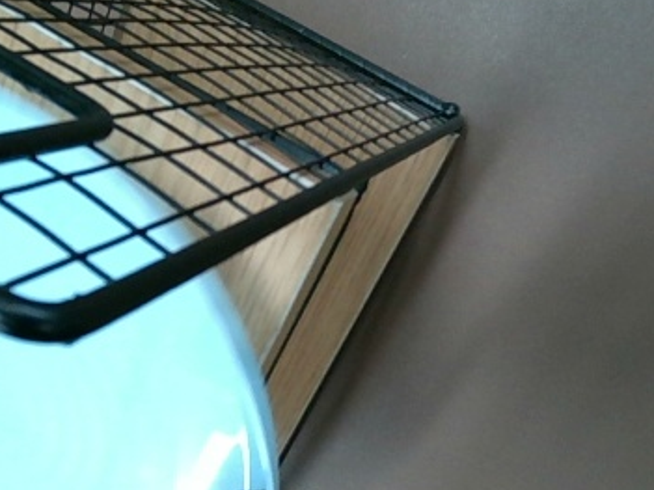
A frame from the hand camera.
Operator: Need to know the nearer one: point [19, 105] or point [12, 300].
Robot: Point [12, 300]
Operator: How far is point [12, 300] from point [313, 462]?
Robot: 0.311 m
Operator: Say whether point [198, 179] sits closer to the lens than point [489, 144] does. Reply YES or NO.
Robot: YES
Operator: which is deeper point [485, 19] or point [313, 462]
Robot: Point [313, 462]
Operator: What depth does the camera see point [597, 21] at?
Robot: 0.271 m
